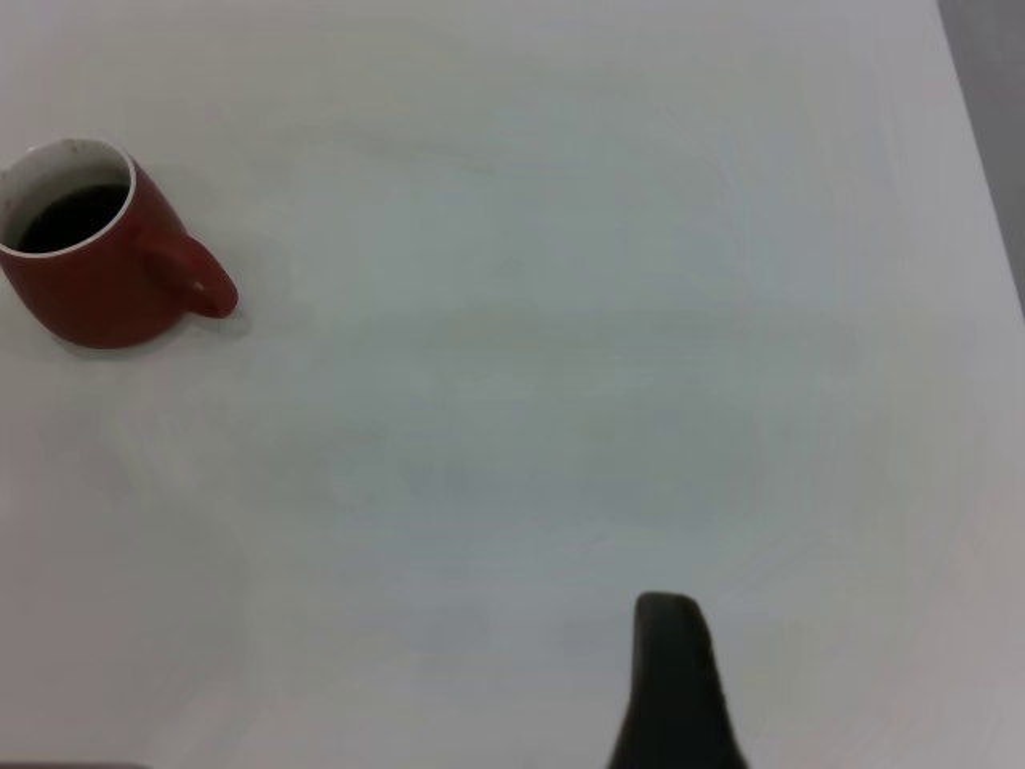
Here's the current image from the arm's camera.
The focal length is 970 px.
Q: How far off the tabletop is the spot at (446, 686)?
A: 0 mm.
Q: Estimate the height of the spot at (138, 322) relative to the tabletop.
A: 21 mm.
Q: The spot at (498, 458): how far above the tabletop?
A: 0 mm.
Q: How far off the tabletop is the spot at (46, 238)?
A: 38 mm.
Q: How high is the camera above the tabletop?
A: 479 mm.
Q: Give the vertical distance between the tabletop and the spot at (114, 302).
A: 42 mm.
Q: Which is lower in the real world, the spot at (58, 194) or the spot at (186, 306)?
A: The spot at (186, 306).
